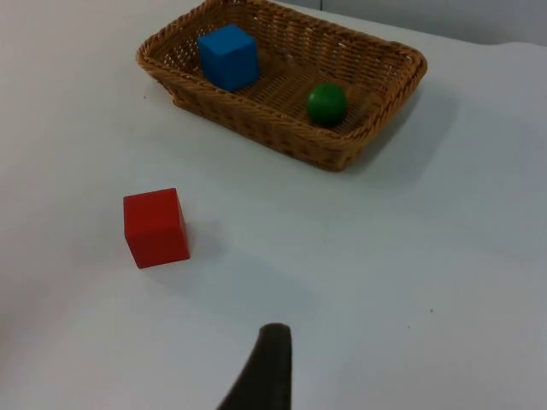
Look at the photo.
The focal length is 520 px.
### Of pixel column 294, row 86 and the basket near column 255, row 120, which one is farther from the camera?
pixel column 294, row 86

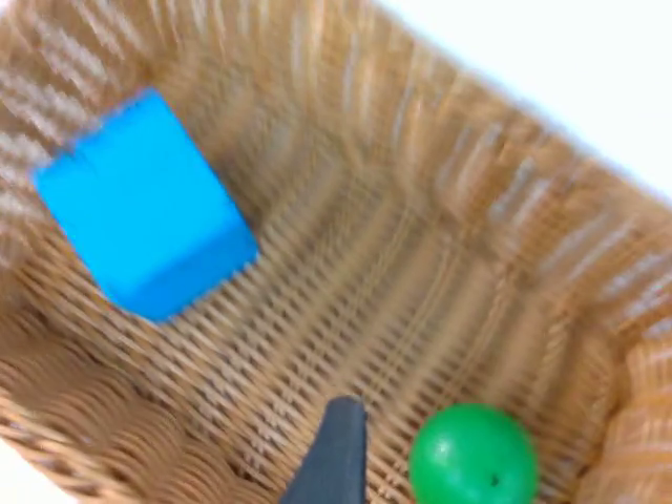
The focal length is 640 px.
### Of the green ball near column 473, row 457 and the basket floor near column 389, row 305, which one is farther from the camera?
the basket floor

